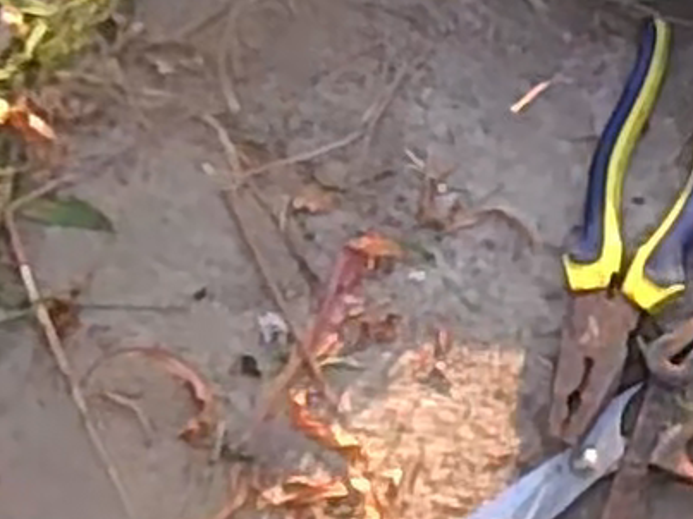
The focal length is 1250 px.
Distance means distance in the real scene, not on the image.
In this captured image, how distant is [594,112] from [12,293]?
10.95 inches

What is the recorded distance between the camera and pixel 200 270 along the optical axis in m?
0.60

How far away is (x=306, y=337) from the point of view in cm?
58.5

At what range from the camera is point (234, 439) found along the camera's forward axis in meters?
0.59

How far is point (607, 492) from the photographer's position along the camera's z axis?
1.778 ft

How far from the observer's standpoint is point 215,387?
59.2cm

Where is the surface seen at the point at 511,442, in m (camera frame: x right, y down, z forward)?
(0.075, 0.082, 0.563)

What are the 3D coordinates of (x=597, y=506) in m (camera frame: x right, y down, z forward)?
(0.110, 0.109, 0.545)

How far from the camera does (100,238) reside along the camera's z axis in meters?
0.62

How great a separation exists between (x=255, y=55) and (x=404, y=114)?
7.8cm

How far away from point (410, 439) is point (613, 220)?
0.13 metres

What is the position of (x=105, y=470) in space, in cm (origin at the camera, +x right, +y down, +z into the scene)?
(-9.7, 8.8, 57.1)

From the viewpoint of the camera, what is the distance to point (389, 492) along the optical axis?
57.0 cm

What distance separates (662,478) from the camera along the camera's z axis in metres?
0.55

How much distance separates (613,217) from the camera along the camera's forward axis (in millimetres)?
550
